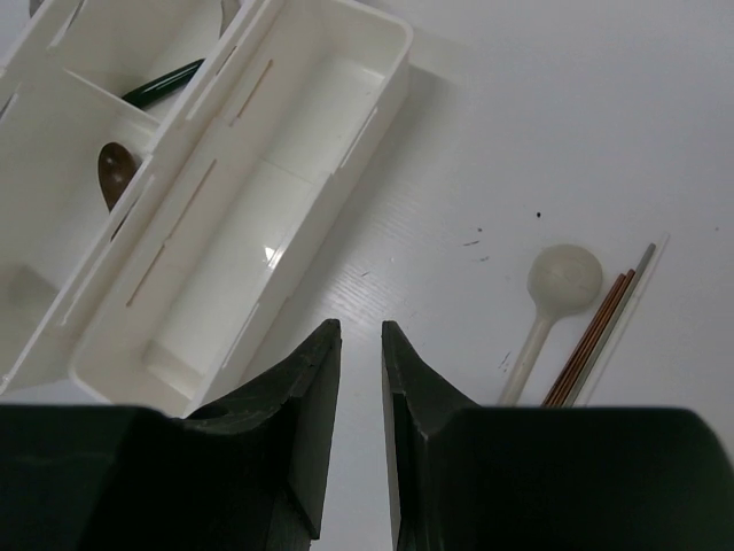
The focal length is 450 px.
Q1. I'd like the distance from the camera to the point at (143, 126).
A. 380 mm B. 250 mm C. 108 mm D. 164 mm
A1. A.

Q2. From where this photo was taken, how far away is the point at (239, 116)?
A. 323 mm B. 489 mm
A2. A.

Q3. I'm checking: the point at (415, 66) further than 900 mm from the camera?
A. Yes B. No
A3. B.

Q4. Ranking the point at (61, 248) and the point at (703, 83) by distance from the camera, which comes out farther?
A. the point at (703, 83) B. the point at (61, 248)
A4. B.

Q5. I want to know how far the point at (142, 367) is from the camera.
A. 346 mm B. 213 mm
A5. A.

